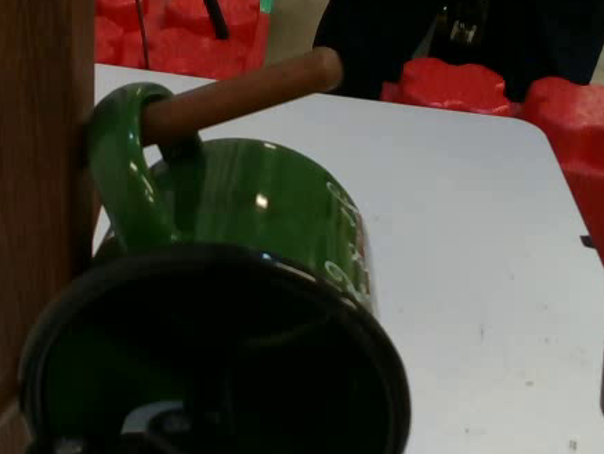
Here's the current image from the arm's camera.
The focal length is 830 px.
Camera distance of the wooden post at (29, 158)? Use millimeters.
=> Approximately 184 millimeters.
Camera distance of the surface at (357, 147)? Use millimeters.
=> Approximately 749 millimeters.
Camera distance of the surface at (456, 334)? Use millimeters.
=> Approximately 570 millimeters.
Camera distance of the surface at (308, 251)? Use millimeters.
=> Approximately 188 millimeters.
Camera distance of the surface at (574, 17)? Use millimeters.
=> Approximately 1233 millimeters.
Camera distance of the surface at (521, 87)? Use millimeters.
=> Approximately 1321 millimeters.
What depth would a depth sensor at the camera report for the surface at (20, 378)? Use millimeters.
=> The depth is 198 millimeters.
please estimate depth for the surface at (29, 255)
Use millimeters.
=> That's 201 millimeters.
